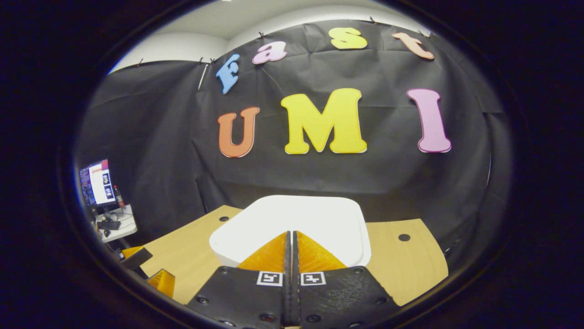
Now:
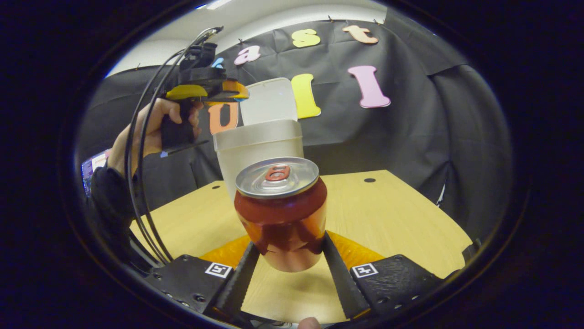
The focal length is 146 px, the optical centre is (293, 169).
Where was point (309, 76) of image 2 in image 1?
[355, 92]
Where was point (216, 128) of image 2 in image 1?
[227, 146]
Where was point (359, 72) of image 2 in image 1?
[421, 99]
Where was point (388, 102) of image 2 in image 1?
[448, 147]
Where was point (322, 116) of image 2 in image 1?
[368, 155]
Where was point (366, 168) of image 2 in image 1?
[401, 218]
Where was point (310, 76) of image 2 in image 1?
[357, 92]
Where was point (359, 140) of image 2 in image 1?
[405, 190]
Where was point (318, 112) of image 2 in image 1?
[363, 148]
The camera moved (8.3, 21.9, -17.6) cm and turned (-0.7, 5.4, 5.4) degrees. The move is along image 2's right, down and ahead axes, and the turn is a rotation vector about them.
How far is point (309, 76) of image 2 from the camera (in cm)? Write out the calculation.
Same point in image 1: (355, 92)
Lens distortion: too large to triangulate
Depth by eye: about 66.7 cm
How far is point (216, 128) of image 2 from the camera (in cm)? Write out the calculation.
Same point in image 1: (227, 146)
Lens distortion: too large to triangulate
Depth by eye: about 92.9 cm
